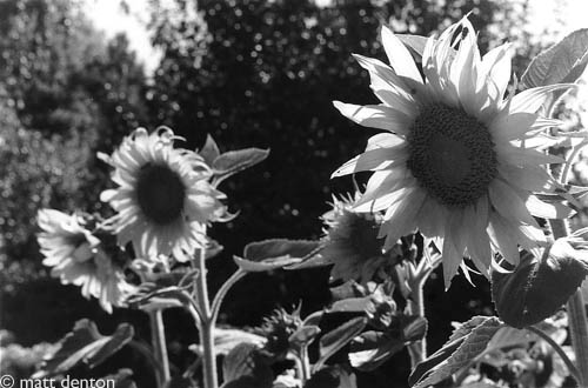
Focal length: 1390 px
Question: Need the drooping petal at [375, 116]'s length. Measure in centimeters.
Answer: Around 7 centimeters long.

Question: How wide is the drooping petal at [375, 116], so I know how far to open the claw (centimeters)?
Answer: I'd put it at 2 centimeters.

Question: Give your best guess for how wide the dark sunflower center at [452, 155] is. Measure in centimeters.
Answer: 10 centimeters

